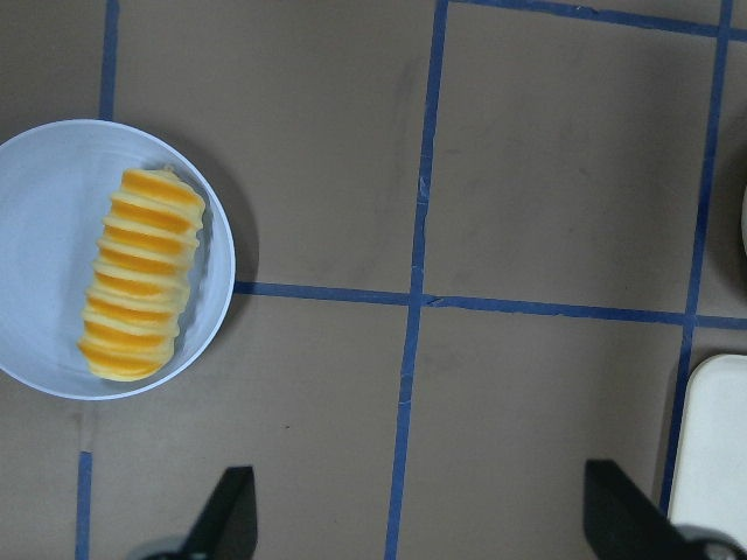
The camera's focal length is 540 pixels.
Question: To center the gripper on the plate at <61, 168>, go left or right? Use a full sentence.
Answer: The plate at <61, 168> is positioned to the gripper's left.

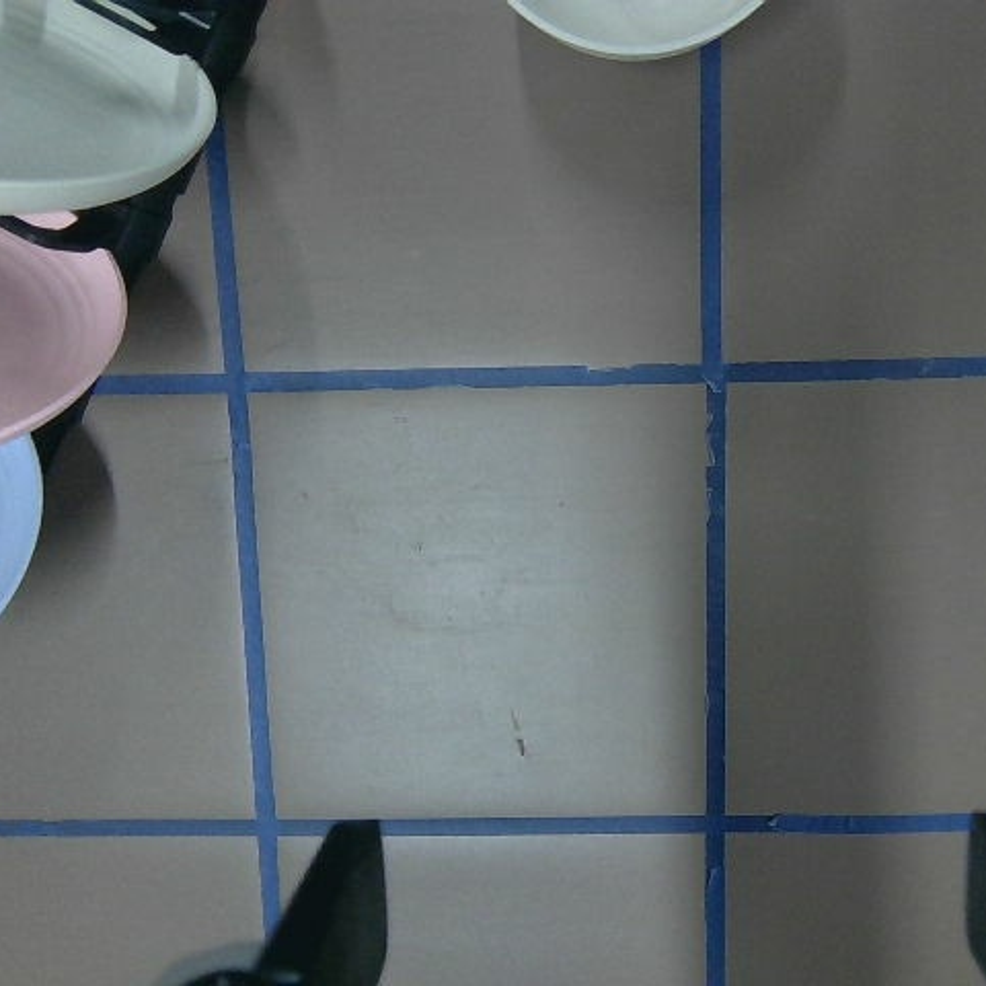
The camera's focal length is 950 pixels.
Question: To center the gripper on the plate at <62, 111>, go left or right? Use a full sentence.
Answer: The plate at <62, 111> is positioned to the gripper's left.

